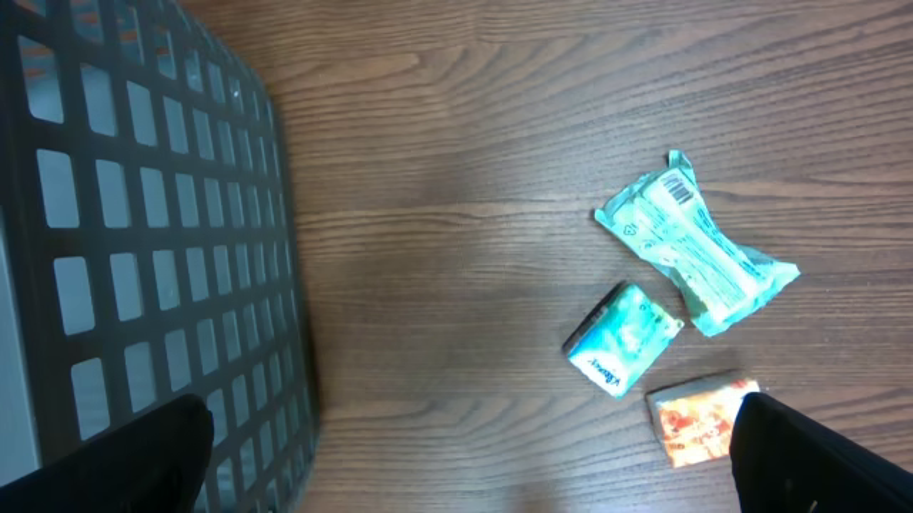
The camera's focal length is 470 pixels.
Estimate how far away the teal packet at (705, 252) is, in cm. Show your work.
Actual size ≈ 12.1 cm
Endpoints: (638, 181), (757, 308)
Size in the image = √((757 − 638)² + (308 − 181)²) = 174 px
Distance = focal length × actual size ÷ size in the image = 470 × 12.1 ÷ 174 = 32.7 cm
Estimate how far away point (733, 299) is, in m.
0.319
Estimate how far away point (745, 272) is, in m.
0.318
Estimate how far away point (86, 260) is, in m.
0.155
